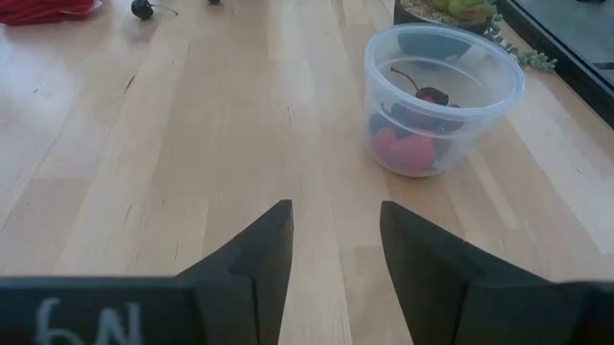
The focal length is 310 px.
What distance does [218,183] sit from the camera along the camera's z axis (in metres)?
0.25

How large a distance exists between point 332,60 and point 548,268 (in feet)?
0.90

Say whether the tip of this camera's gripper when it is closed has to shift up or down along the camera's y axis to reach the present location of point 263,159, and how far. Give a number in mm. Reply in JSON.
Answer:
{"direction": "up", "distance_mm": 30}

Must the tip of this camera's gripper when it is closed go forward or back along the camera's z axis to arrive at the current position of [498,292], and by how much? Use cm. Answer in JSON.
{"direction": "back", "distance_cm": 5.8}

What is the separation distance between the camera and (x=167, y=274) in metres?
0.20

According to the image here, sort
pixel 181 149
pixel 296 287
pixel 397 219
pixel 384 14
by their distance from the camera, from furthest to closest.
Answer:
pixel 384 14, pixel 181 149, pixel 296 287, pixel 397 219

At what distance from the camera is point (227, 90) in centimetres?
31.8

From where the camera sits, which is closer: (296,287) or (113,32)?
(296,287)

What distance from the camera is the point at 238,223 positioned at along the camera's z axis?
22.5 centimetres

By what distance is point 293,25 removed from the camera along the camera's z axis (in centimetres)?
40.3

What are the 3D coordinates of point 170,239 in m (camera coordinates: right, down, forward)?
(-0.093, 0.045, 0.216)

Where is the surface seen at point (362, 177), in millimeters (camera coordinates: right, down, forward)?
(45, 3, 254)

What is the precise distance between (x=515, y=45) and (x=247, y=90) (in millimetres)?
336

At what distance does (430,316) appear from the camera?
0.07 m

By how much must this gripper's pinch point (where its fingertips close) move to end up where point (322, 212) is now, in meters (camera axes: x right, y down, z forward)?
(0.002, 0.010, 0.124)

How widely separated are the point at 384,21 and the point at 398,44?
0.655ft

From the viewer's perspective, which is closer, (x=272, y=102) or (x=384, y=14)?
(x=272, y=102)

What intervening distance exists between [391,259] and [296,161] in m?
0.17

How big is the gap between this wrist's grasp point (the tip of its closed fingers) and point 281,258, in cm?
3.2

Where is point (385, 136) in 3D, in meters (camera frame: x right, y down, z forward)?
(0.059, -0.028, 0.235)

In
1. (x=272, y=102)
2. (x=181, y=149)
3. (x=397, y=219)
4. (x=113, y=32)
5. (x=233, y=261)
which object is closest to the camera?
(x=233, y=261)

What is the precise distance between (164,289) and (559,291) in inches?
1.93

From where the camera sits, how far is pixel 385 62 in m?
0.25

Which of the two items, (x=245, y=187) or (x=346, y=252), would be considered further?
(x=245, y=187)

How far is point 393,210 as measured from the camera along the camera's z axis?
9.8 cm

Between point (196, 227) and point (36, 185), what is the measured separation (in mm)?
134

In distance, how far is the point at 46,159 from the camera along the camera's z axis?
0.839 ft
